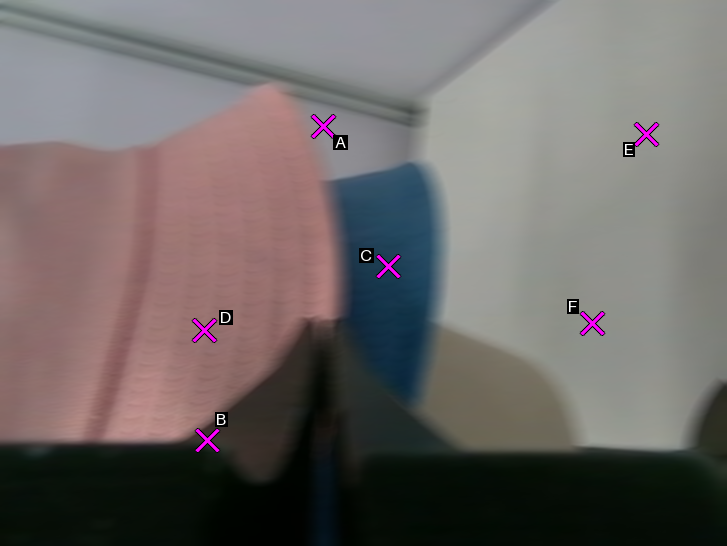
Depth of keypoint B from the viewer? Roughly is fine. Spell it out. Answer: Eighty millimetres
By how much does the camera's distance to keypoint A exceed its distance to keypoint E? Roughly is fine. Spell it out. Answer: Four hundred eighteen millimetres
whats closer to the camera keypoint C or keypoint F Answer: Keypoint C
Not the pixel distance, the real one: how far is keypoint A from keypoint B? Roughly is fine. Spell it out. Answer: Eight hundred seventy-four millimetres
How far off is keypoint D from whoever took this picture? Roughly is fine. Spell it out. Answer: One hundred sixty-one millimetres
